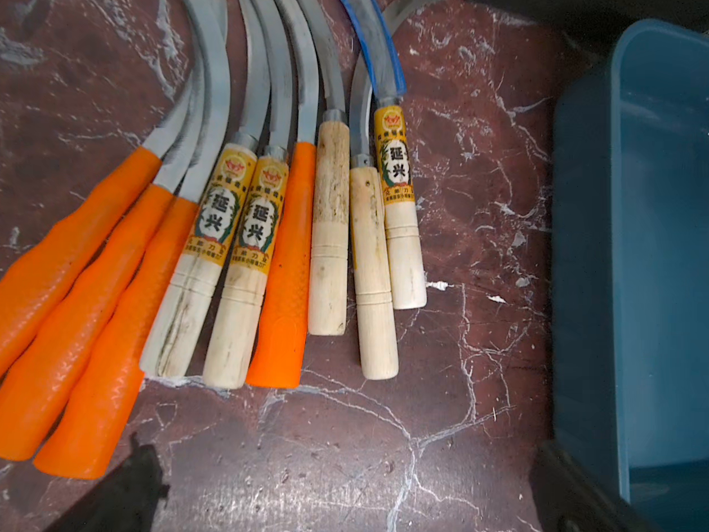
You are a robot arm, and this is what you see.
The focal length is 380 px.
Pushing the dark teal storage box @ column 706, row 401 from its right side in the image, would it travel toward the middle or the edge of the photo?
the middle
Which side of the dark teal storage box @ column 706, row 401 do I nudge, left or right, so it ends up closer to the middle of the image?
right
